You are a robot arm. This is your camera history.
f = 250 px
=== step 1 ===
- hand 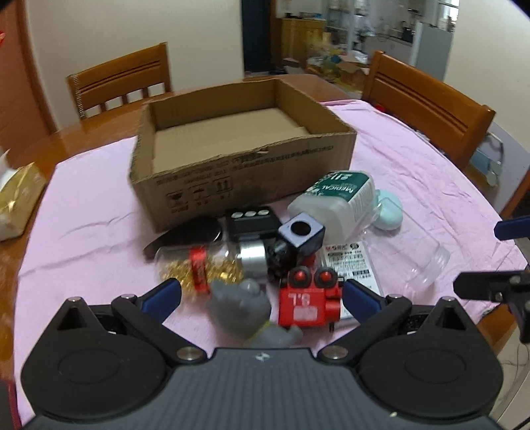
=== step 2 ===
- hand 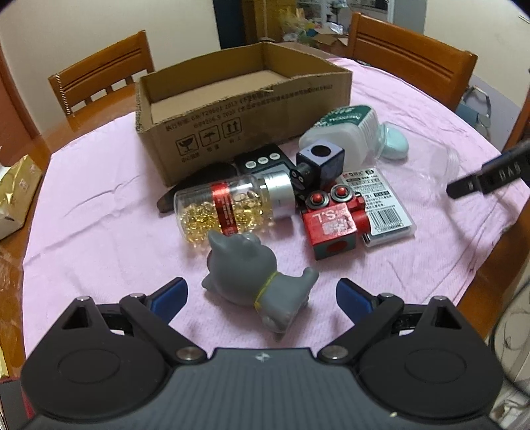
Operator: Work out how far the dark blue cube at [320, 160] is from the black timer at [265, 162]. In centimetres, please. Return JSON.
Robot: {"result_cm": 7.7}
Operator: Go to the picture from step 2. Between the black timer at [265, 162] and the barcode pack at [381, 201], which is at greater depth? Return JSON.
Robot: {"result": "black timer"}
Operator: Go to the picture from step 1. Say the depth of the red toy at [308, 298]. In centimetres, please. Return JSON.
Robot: {"result_cm": 18.0}
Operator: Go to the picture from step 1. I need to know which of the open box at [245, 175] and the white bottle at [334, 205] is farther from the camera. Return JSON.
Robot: {"result": "open box"}
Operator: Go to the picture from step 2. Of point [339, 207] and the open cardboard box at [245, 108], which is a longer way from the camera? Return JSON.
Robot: {"result": "open cardboard box at [245, 108]"}
